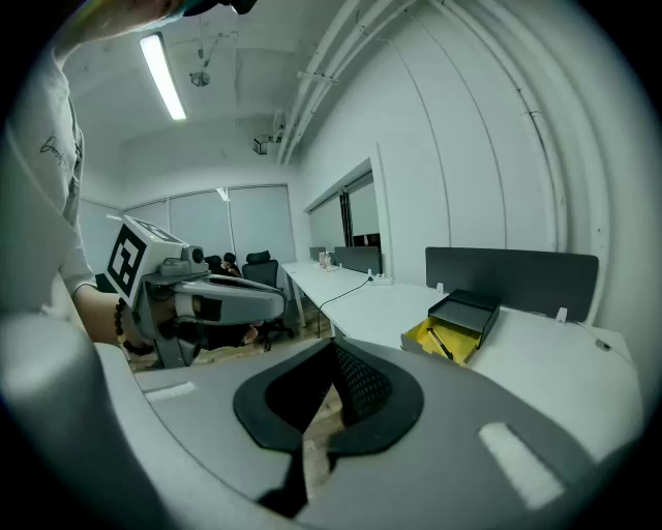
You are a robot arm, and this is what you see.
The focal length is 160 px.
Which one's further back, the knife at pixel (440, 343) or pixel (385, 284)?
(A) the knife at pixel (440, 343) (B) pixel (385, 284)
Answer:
B
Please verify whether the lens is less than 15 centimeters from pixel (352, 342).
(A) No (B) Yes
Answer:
B
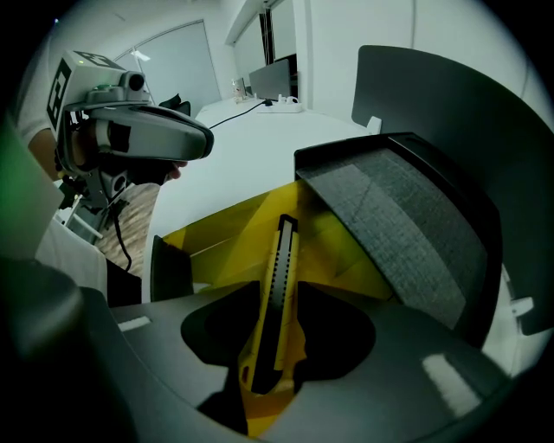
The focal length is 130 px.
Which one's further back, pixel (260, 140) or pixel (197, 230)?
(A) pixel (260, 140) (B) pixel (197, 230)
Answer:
A
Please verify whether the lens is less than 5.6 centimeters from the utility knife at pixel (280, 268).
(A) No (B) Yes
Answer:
A
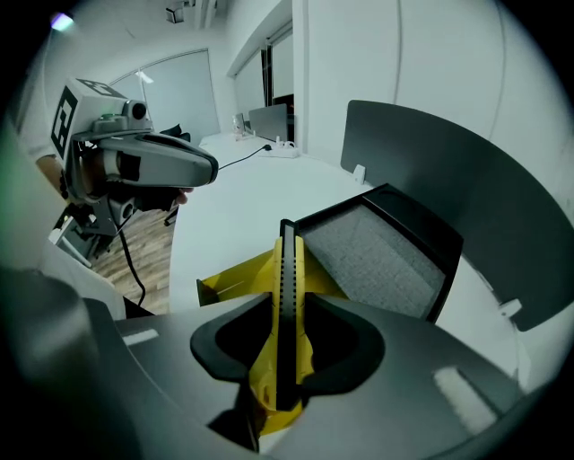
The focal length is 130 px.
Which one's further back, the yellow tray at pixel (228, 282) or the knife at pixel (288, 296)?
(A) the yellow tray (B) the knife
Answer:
A
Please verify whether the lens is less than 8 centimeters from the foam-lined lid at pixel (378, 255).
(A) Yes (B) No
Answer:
B
